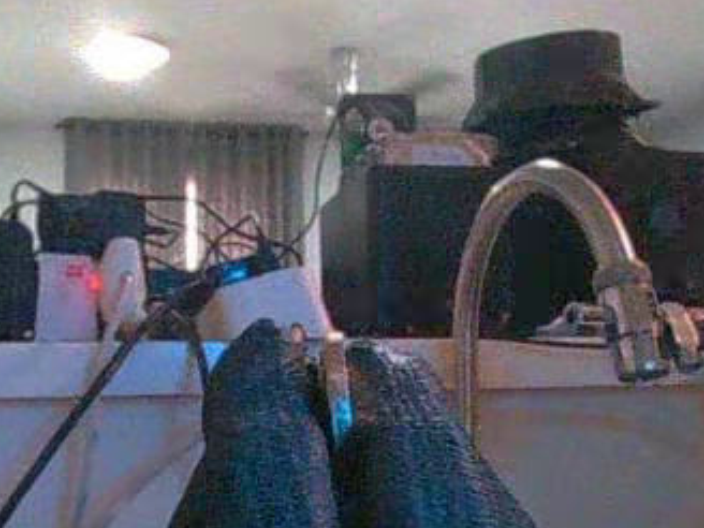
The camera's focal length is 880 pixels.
Where along the depth axis is the curved faucet located at (591, 209), counting from the camera (cm)? Return JSON. -> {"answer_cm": 42}
Where along the depth axis is pixel (119, 338), counting from the camera (cm)? Return JSON. -> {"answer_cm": 55}
Where along the depth axis is pixel (256, 484), counting from the camera (cm)? Return JSON. -> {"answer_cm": 7}
Where along the depth axis is pixel (136, 464), counting from the camera (cm)? Return JSON. -> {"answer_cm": 54}
Where along the depth axis is pixel (123, 202), counting from the camera (cm)? Return JSON. -> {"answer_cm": 60}
Where along the depth axis is pixel (402, 106), counting from the camera (cm)? Return JSON. -> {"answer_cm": 88}
